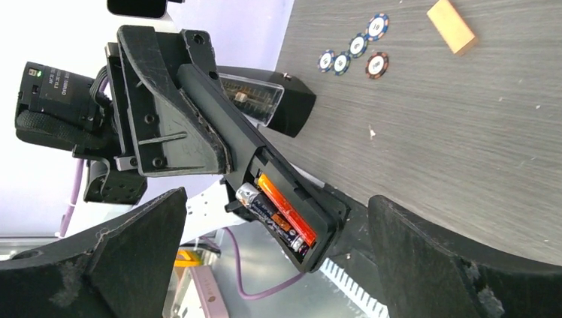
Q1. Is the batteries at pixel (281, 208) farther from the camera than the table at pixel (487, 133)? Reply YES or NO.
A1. NO

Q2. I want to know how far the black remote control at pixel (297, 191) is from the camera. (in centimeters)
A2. The black remote control at pixel (297, 191) sits about 14.4 centimeters away.

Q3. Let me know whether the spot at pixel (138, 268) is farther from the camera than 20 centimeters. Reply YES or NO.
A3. NO

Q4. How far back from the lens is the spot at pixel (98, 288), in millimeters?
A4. 79 millimeters.

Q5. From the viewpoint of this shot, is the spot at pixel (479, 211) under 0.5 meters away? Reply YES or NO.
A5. YES

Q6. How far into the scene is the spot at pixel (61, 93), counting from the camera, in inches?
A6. The spot at pixel (61, 93) sits about 10.5 inches away.

